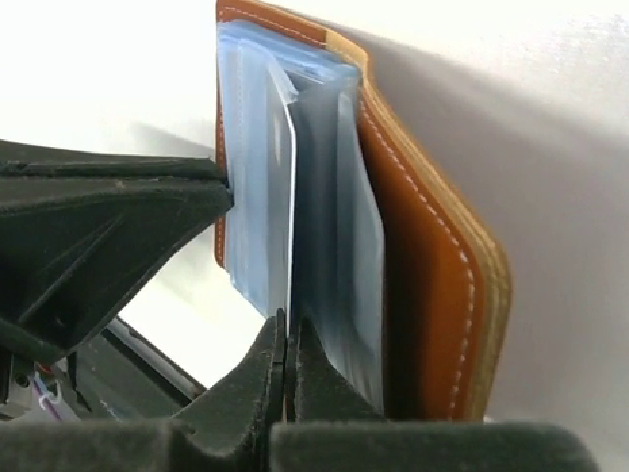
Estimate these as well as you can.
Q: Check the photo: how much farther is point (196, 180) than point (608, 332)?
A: 2.5 in
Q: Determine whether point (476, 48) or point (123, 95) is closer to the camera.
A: point (476, 48)
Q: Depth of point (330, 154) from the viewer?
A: 5.2 in
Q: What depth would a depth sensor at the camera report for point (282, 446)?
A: 1.3 in
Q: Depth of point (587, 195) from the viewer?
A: 4.6 in
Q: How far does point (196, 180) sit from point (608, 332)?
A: 5.2 in
